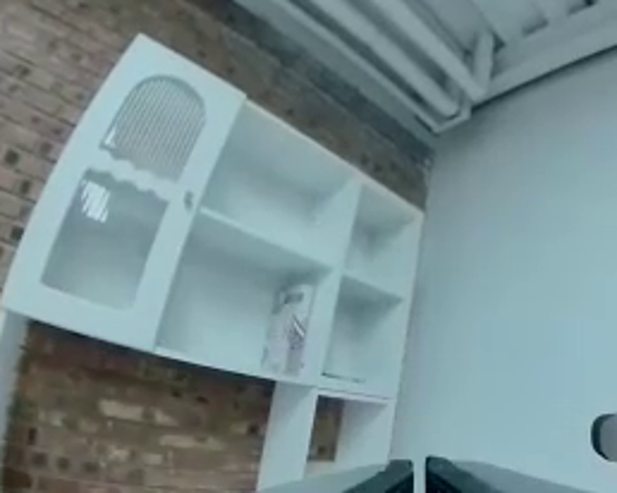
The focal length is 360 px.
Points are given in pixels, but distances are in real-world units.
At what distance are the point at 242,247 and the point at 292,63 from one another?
0.88 meters

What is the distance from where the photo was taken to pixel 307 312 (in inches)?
39.31

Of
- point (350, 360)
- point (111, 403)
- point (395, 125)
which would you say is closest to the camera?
point (111, 403)

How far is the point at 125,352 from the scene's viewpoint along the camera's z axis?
3.150 feet

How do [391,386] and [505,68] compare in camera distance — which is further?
[505,68]

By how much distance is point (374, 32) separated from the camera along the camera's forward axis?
1.28 meters

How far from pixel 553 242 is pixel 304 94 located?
1.12 meters

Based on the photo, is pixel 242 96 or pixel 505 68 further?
pixel 505 68

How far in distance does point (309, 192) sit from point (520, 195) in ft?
2.71

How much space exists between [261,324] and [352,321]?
1.117 ft

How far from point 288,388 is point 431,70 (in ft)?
4.67

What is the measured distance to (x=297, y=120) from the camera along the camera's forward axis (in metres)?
1.41

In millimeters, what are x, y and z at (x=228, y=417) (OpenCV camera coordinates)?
(-261, 509, 1055)

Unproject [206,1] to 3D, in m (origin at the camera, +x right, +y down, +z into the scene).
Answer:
(-0.421, -0.920, 1.291)

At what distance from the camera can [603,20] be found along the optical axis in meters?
1.08

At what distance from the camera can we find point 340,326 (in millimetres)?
1247

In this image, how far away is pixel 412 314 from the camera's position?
150.5 centimetres

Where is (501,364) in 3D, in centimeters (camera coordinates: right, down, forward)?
(63.9, 40.3, 106.1)

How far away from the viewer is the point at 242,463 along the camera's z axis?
1.04 m

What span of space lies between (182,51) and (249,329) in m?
0.95

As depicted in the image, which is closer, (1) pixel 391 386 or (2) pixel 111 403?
(2) pixel 111 403

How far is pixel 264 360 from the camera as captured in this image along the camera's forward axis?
1.05 m

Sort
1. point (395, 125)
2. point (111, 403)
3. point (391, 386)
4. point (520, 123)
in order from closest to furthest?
point (111, 403) < point (391, 386) < point (520, 123) < point (395, 125)
